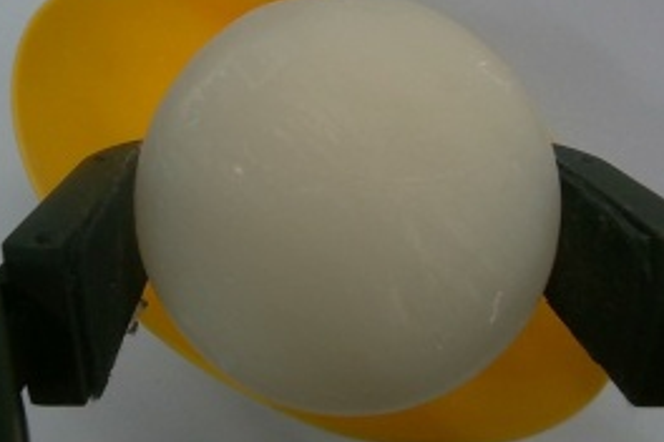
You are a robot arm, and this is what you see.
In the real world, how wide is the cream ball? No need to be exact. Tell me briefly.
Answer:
Around 6 cm across.
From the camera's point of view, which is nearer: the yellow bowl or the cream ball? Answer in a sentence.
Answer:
The closer one is the cream ball.
